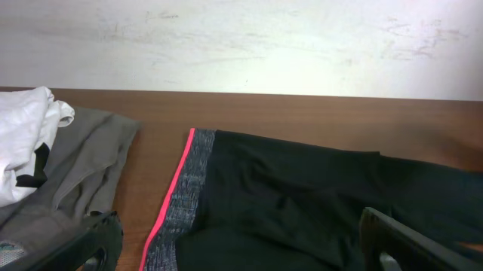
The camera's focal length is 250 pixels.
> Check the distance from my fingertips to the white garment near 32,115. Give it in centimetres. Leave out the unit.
31.7
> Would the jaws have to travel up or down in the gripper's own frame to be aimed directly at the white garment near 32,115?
down
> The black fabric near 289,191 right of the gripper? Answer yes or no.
yes
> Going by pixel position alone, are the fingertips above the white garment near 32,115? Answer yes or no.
no
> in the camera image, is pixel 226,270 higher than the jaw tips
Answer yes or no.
no
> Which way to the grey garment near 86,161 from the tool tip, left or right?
left
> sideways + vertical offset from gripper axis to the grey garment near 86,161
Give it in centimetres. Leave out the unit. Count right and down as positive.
-18.8, 8.5
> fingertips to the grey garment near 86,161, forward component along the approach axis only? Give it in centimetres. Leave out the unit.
17.9
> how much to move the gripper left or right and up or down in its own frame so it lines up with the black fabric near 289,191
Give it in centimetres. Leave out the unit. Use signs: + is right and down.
6.7, 15.3
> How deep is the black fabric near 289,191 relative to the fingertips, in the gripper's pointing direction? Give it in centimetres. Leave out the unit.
20.9
